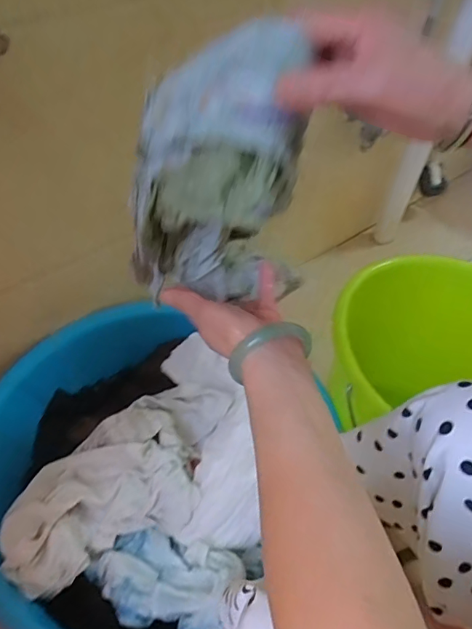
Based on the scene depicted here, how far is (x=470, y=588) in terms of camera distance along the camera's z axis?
15.88 inches

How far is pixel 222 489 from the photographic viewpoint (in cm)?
58.1

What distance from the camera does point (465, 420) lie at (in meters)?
0.36

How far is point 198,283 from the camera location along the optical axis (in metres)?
0.44

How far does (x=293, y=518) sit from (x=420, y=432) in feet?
0.61

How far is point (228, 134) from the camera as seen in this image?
0.938 ft

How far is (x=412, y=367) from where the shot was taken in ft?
2.55

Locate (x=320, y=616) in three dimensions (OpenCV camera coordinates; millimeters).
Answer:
(38, 137, 214)

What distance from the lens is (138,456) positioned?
0.61 metres

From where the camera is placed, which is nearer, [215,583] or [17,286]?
[215,583]

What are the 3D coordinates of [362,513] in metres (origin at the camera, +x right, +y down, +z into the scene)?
(0.072, 0.114, 0.271)

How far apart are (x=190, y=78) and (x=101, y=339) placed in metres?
0.50

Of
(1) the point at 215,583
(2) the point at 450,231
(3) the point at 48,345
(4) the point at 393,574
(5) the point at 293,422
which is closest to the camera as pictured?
(4) the point at 393,574

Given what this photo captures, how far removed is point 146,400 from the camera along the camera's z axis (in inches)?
27.32

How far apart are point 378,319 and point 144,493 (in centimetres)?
44.0

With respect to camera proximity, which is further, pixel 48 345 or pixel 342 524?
pixel 48 345

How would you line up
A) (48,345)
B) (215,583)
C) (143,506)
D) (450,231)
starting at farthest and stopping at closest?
1. (450,231)
2. (48,345)
3. (143,506)
4. (215,583)

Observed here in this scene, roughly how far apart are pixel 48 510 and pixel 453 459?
467 mm

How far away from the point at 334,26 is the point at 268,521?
295 millimetres

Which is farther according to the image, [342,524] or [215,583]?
[215,583]

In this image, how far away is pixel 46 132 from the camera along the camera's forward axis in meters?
0.52

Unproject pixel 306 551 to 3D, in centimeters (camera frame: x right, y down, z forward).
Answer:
(3.6, 11.9, 23.8)

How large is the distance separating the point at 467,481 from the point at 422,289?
0.42 m
